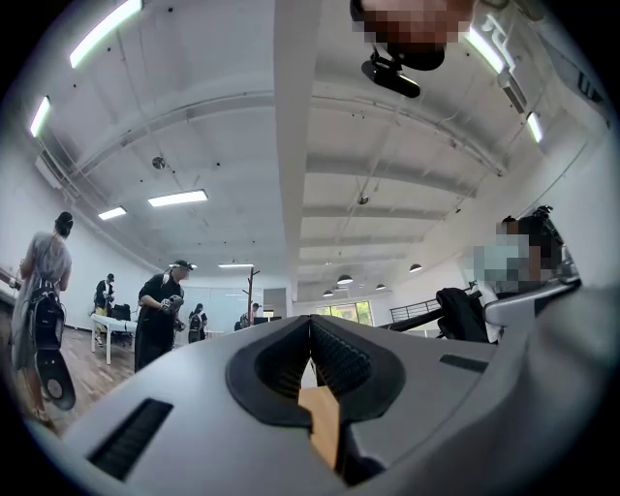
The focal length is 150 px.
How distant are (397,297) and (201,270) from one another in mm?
9762

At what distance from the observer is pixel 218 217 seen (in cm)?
369.6

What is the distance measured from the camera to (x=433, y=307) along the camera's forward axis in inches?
199.72

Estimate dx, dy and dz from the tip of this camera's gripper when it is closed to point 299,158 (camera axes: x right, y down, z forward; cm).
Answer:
(-7.8, -68.7, 86.1)

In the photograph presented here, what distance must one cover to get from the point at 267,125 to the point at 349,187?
2190 millimetres

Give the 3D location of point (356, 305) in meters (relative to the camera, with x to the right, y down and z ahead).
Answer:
(2.377, 3.069, 7.002)

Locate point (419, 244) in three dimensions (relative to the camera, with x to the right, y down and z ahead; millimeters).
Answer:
(5098, -51, 5846)

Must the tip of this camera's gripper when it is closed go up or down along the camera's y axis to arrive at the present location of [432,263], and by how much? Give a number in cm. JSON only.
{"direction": "down", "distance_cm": 70.1}

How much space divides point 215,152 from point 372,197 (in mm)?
3703

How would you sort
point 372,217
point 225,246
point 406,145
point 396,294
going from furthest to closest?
1. point 396,294
2. point 225,246
3. point 372,217
4. point 406,145

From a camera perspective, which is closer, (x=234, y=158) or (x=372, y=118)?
(x=372, y=118)

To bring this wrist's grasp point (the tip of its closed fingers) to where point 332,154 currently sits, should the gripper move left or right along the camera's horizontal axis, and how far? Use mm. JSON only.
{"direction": "right", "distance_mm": 425}

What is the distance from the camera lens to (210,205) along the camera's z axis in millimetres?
3273

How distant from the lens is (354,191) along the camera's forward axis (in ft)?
11.211

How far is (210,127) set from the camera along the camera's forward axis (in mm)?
1700

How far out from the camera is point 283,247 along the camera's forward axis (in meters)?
5.546

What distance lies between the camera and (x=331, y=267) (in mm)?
6719

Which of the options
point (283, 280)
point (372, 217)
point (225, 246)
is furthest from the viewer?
point (283, 280)

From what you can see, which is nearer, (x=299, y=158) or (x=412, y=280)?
(x=299, y=158)

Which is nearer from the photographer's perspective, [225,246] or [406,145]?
[406,145]

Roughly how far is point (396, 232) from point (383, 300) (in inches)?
156.50

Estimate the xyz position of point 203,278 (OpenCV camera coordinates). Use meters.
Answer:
(-4.596, 1.434, 5.520)

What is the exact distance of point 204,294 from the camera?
5.244 meters

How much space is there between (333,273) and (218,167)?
6.156 meters

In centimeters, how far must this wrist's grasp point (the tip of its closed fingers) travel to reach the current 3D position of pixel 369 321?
817.2

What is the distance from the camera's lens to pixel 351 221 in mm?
4408

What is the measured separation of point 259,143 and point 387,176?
2641 millimetres
